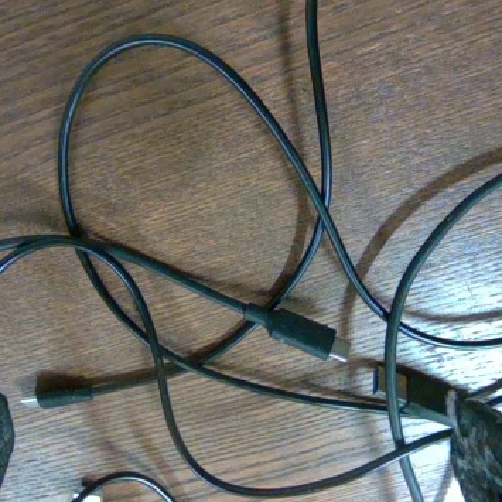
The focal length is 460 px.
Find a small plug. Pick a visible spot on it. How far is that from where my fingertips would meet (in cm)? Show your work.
Where the fingertips would meet: at (235, 420), depth ≈ 9.5 cm
Small plug: at (294, 330), depth ≈ 17.4 cm
Ahead = object depth − fingertip depth = 17.4 − 9.5 = 7.9 cm
Right of the fingertips ≈ 2.2 cm
Down from the fingertips ≈ -0.5 cm
Straight-line distance = √(ahead² + right² + down²) = √(7.9² + 2.2² + (-0.5)²) = 8.2 cm
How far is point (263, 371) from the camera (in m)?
0.190
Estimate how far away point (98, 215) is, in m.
0.175
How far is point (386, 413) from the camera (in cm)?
19.1
